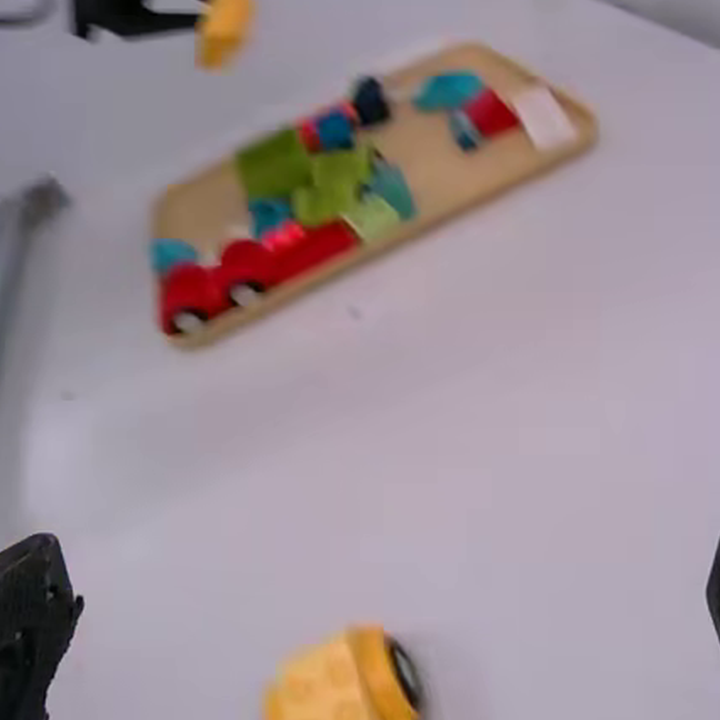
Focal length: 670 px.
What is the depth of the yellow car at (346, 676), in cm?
26.4
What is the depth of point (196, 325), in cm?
49.6
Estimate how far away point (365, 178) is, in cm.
53.2
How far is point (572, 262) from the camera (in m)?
0.423
